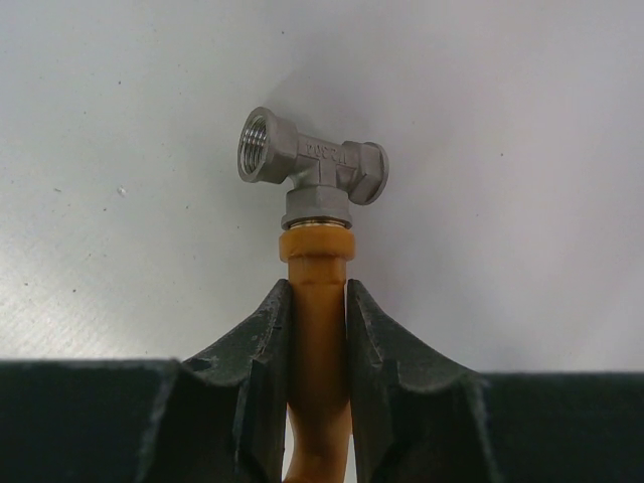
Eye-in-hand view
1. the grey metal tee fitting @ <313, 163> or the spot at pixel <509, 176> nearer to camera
The grey metal tee fitting @ <313, 163>.
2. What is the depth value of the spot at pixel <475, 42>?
7.6 inches.
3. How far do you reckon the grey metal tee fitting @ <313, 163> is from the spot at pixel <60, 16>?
3.6 inches.
